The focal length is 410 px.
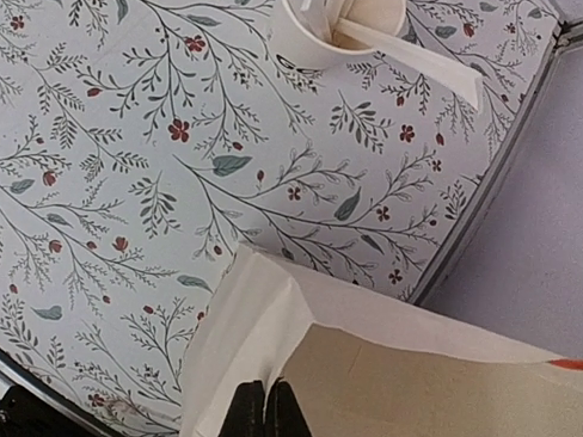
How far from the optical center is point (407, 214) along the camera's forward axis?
376 millimetres

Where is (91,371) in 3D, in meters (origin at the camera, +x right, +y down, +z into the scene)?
(-0.172, 0.138, 0.311)

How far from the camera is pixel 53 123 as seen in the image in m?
0.285

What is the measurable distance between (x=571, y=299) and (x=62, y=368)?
44.0 cm

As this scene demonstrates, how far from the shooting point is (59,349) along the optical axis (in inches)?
11.87

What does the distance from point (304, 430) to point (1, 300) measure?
1.079 ft

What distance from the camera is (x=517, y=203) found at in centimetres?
40.1

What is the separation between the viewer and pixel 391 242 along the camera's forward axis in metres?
0.373

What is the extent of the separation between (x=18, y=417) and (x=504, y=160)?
0.563 meters

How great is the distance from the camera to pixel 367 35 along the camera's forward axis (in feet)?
0.772

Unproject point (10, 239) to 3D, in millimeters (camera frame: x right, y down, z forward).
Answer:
(-233, 21, 283)

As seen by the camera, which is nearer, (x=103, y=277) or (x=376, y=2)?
(x=376, y=2)

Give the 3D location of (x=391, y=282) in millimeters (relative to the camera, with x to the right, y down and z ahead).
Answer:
(95, 61, 377)

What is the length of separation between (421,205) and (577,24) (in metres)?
0.383

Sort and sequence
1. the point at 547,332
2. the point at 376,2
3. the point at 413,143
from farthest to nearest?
1. the point at 413,143
2. the point at 547,332
3. the point at 376,2

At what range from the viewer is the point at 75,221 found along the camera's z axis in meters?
0.298

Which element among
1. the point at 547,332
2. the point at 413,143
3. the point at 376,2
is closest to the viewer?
the point at 376,2

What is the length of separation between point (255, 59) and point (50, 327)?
0.291 m

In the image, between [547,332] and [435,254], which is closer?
[547,332]

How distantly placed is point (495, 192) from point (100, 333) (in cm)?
41.5

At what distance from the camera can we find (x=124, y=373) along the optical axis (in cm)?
31.9

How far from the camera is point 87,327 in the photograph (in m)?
0.307

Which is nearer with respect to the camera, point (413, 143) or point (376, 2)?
point (376, 2)
